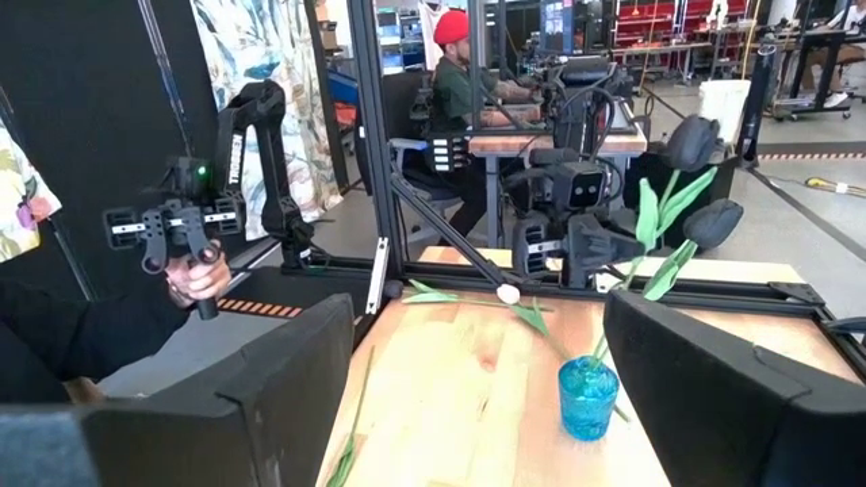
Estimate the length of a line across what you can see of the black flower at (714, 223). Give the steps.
True size ≈ 3.1 cm
Endpoints: (701, 209), (727, 236)
Size in the image = sqrt((727 - 701)^2 + (236 - 209)^2) = 37 px
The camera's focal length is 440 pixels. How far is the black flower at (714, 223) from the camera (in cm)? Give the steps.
Distance from the camera = focal length * true size / size in the image = 440 * 3.1 / 37 = 36.9 cm
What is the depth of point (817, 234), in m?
2.537
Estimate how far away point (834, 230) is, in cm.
256.5
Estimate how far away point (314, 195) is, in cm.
345.6
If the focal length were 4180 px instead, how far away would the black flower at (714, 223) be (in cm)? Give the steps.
Distance from the camera = focal length * true size / size in the image = 4180 * 3.1 / 37 = 350.2 cm
